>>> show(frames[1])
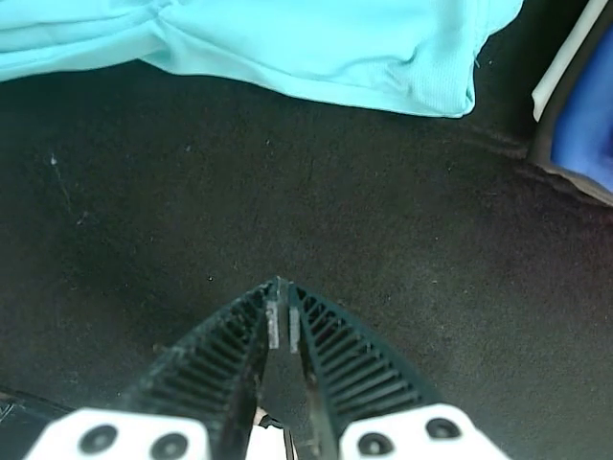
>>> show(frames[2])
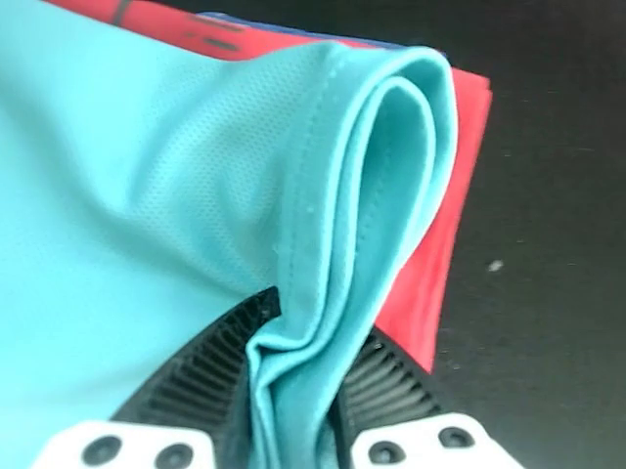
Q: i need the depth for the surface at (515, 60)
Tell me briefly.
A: 28.8 cm or so.
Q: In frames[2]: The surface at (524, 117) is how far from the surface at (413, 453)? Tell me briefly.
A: Somewhere around 26.8 cm.
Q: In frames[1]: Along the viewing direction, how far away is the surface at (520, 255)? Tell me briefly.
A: That's 24.7 cm.
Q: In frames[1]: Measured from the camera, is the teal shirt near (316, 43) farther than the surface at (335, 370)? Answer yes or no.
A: Yes.
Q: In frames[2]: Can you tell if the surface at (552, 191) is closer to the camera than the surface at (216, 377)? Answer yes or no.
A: No.
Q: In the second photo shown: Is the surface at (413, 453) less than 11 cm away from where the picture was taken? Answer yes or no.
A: Yes.
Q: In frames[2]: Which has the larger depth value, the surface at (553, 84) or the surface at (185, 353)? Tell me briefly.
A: It's the surface at (553, 84).
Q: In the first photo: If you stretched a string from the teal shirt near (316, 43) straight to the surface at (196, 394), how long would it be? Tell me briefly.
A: About 14.8 cm, straight-line.
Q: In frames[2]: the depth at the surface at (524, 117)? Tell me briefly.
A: Depth: 28.8 cm.
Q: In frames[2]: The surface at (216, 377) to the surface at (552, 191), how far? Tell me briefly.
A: 27.0 cm or so.
